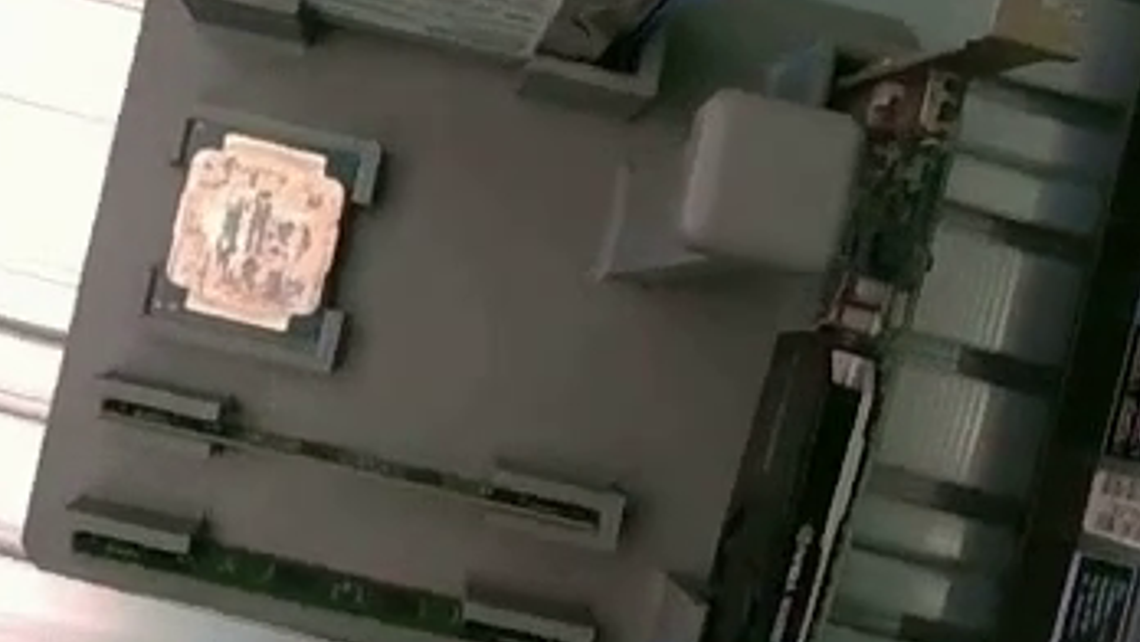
Operator: How much jaw opening does the processor chip at (260, 204) require, in centimetres? Answer in a sentence.
Robot: The processor chip at (260, 204) is roughly 4.3 cm across.
Operator: The processor chip at (260, 204) is how far from the camera, in centimetres? Answer in a sentence.
Robot: In this image, the depth of the processor chip at (260, 204) is roughly 35.0 cm.
